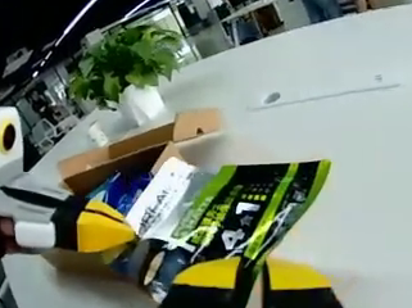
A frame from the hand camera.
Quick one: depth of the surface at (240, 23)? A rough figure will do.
About 157in from the camera.
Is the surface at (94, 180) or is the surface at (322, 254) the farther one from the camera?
Farther: the surface at (94, 180)
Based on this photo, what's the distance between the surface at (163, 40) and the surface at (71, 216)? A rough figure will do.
~27in
